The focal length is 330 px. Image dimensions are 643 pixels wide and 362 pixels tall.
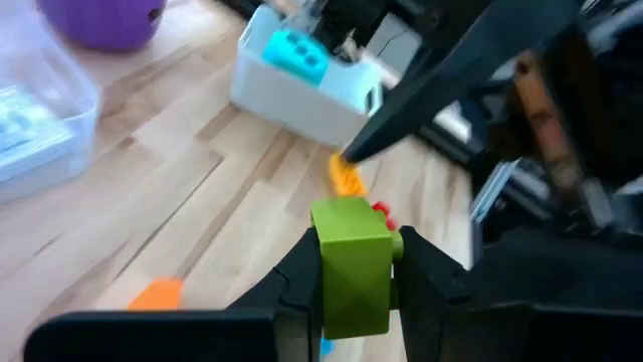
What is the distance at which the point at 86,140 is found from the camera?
0.29 metres

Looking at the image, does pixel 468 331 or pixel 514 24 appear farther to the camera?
pixel 514 24

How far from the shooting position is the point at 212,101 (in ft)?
1.35

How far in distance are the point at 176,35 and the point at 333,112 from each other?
24.6cm

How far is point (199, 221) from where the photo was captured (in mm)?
313

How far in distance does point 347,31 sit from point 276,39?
0.577 feet

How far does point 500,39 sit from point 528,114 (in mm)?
48

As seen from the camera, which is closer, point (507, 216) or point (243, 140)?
point (243, 140)

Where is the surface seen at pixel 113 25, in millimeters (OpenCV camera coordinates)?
(-224, -168, 341)

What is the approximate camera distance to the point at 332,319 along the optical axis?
90 millimetres

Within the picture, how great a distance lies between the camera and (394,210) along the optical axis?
0.46 meters

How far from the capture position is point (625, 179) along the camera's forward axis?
124 millimetres

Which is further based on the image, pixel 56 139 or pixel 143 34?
pixel 143 34

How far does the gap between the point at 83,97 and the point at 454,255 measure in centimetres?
49.1

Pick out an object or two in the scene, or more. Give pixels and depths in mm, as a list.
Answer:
- green brick (351, 263): 86 mm

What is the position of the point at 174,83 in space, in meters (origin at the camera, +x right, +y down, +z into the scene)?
(-0.184, -0.123, 0.397)

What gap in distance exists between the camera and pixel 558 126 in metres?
0.13

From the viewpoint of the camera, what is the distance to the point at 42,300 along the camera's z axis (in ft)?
0.74
